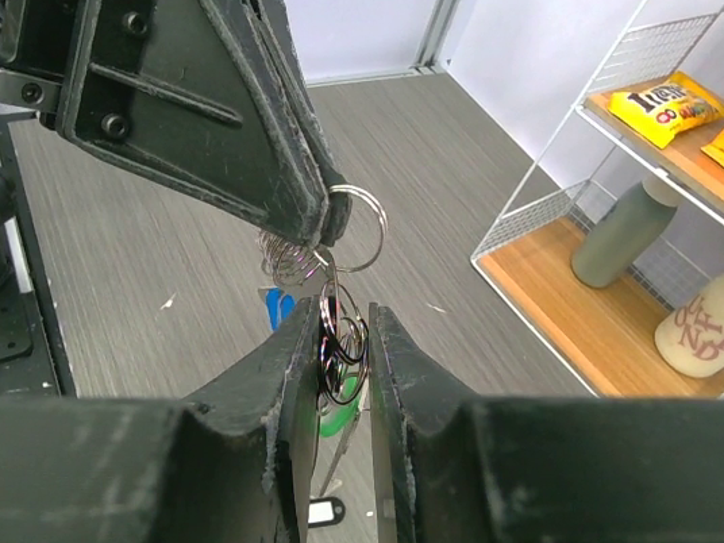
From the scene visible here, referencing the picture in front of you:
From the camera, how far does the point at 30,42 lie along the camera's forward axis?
0.145 m

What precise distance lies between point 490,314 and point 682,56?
0.352 meters

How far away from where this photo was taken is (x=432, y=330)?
58.9 centimetres

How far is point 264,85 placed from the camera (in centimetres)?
13.7

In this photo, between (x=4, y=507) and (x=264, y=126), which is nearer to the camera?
(x=4, y=507)

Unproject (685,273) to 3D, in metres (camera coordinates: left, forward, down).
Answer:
(-0.405, 0.664, 0.002)

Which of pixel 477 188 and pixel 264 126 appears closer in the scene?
pixel 264 126

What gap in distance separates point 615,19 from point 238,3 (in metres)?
0.712

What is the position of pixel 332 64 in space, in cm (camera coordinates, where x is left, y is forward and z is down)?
(5.0, 90.2, -36.0)

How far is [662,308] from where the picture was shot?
0.678 metres

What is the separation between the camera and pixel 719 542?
1.20 inches

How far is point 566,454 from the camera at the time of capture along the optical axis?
0.033 m

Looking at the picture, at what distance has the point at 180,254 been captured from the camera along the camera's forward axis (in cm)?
56.9

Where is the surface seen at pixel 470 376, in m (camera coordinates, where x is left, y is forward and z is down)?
(-0.114, 0.563, 0.110)

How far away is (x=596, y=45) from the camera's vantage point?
2.364 feet

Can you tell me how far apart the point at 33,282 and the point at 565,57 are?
0.745 metres

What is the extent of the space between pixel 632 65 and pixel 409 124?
1.199 feet

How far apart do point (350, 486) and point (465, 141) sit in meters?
0.560

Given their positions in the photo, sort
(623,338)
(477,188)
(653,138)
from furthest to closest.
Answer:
(477,188)
(623,338)
(653,138)

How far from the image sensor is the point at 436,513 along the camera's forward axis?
0.051m

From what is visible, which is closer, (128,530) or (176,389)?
(128,530)

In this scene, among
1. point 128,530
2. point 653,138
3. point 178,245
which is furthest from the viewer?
point 178,245

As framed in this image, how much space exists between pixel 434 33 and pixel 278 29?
88.1 centimetres
